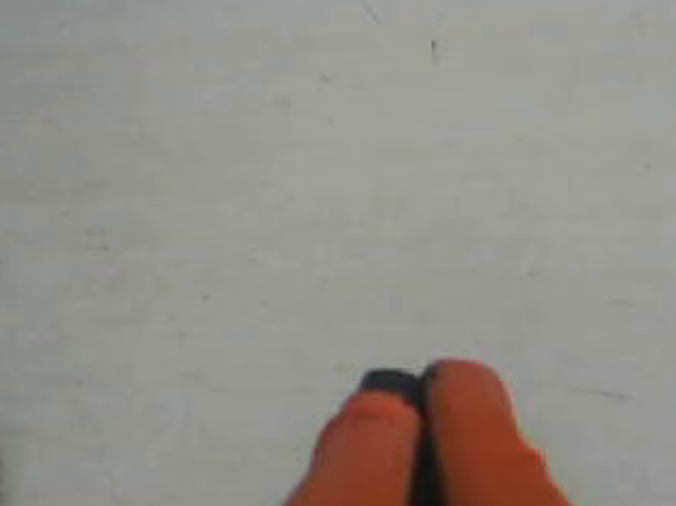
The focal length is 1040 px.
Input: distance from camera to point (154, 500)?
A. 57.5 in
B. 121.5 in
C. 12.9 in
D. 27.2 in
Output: C
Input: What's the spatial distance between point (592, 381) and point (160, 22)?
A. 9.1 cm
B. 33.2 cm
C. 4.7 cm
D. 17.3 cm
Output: B
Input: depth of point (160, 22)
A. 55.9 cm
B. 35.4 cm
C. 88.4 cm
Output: A
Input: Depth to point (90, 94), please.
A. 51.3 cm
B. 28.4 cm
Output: A
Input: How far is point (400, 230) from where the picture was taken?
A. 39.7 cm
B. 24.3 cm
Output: A
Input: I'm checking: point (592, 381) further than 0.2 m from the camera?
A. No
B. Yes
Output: B
